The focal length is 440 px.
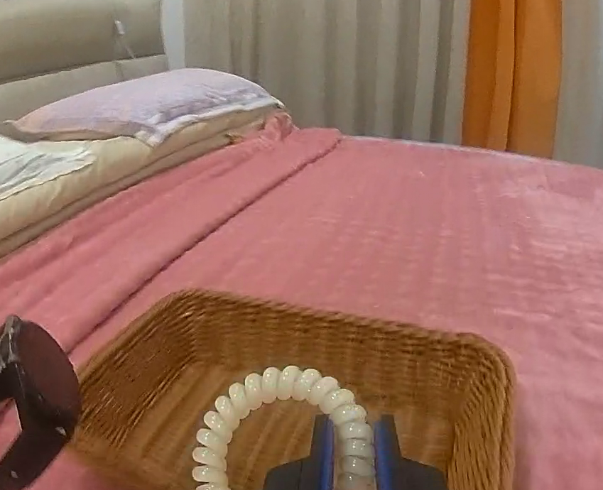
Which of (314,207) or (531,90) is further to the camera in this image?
(531,90)

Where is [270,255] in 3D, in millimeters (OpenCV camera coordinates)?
(-41, 13, 575)

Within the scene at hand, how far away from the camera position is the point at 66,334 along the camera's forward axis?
0.398 meters

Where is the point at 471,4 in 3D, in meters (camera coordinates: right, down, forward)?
(0.675, -1.072, 1.584)

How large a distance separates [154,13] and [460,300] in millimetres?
1666

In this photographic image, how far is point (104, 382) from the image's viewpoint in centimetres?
28.8

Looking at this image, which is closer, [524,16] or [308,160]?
[308,160]

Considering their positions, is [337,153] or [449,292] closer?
[449,292]

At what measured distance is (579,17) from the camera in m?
1.438

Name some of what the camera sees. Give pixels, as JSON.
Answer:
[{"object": "cream spiral hair tie", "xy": [272, 405]}]

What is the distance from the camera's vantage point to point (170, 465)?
0.262 m

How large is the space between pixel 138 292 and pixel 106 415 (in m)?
0.236

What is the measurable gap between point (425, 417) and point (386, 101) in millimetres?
1782

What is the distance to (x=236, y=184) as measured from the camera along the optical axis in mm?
844

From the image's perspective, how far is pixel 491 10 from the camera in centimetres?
156.0

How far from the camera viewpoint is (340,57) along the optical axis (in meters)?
1.870

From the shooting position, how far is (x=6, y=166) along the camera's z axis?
0.572m

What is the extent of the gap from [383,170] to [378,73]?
105.0 centimetres
